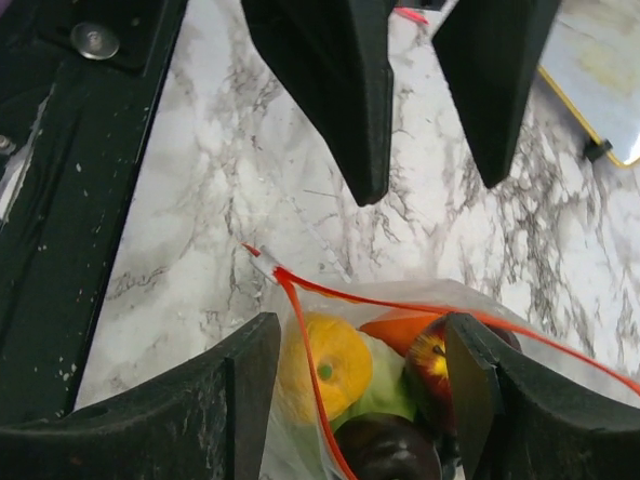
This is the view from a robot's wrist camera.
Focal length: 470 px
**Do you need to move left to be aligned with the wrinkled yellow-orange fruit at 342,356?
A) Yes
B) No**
A)

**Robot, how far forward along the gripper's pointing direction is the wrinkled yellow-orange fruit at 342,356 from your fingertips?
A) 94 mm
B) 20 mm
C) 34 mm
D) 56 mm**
C)

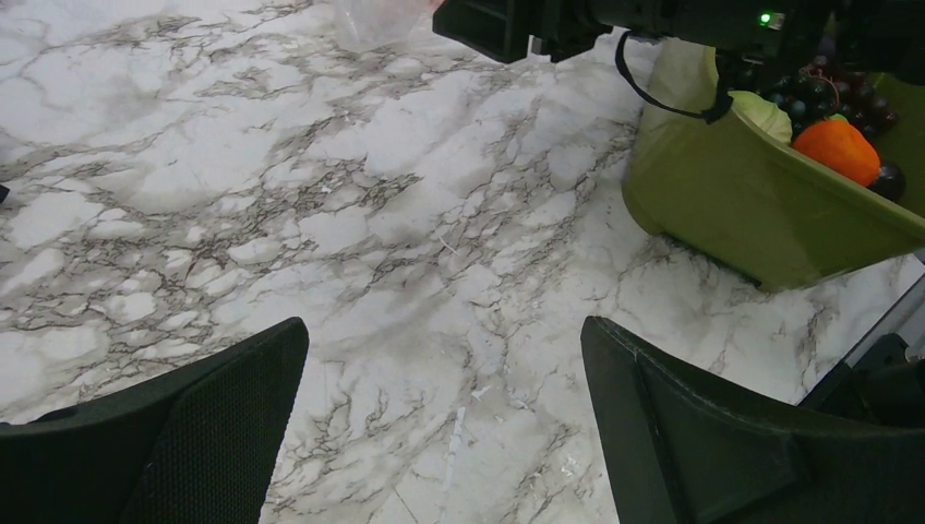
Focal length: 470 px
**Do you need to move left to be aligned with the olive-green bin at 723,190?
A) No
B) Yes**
A)

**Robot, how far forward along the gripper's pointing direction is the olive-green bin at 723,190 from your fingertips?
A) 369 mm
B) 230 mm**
B)

